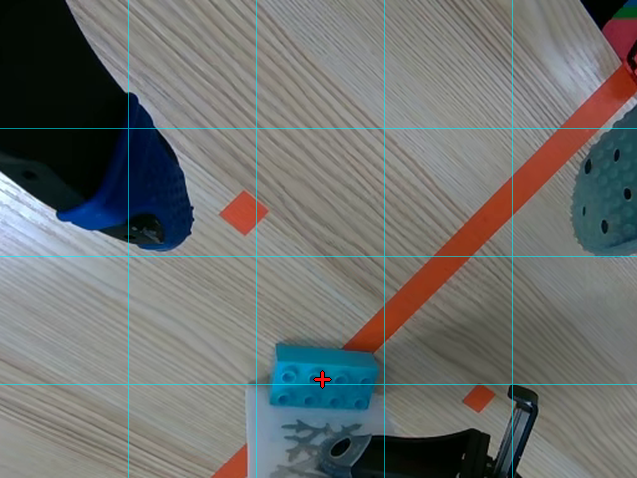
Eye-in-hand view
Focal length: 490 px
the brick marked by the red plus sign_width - 0.038 m
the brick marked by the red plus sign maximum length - 0.066 m
